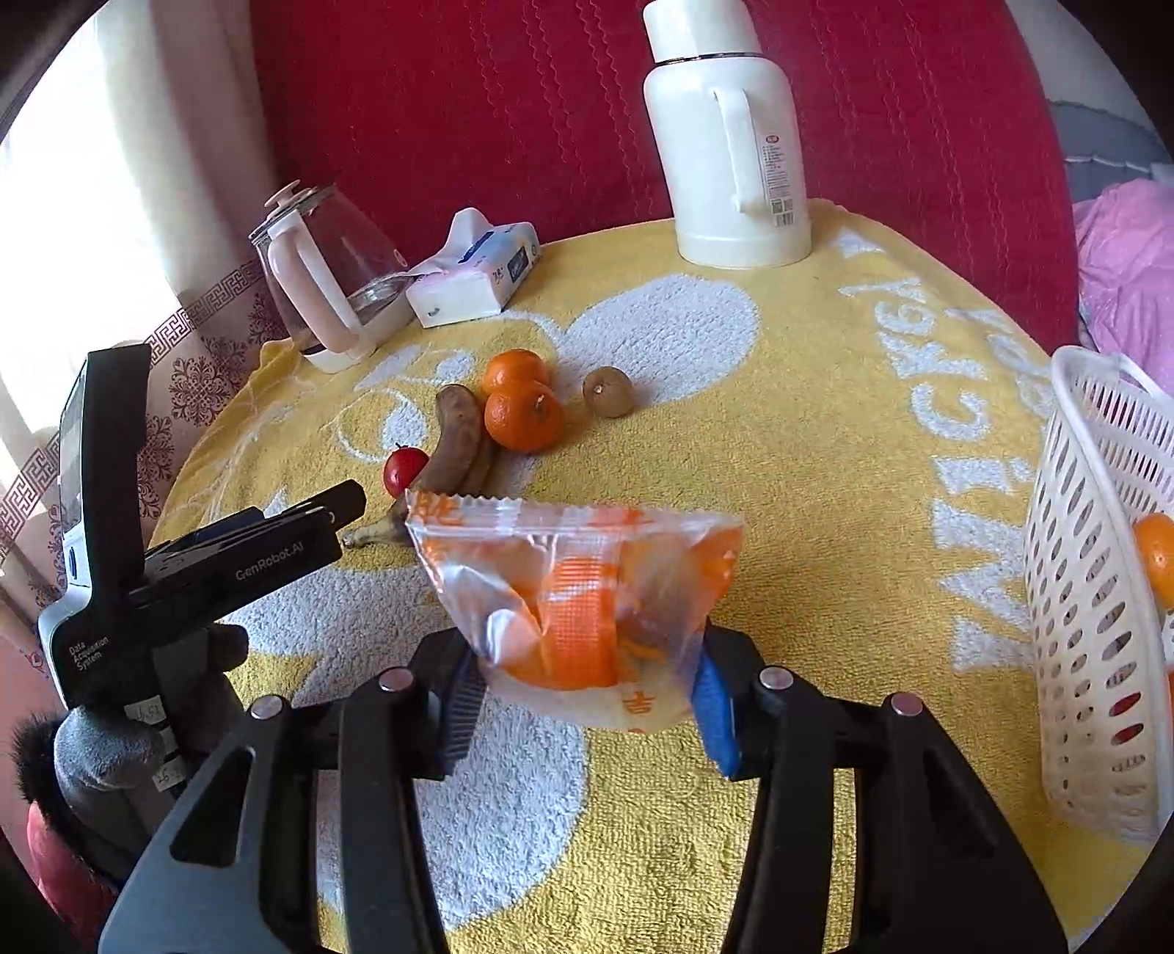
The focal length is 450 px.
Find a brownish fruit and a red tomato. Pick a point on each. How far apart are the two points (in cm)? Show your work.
Brownish fruit: at (609, 392), depth ≈ 22.4 cm
Red tomato: at (405, 461), depth ≈ 22.6 cm
Difference across the image ≈ 11.3 cm
Depth difference = 22.6 - 22.4 = 0.2 cm
Straight-line distance = √(difference across the image² + depth difference²) = √(11.3² + 0.2²) = 11.3 cm
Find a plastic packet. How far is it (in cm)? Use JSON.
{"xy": [580, 610], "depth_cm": 8.4}
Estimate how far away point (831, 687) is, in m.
0.117
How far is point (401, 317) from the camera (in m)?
0.420
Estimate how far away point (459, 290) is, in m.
0.364
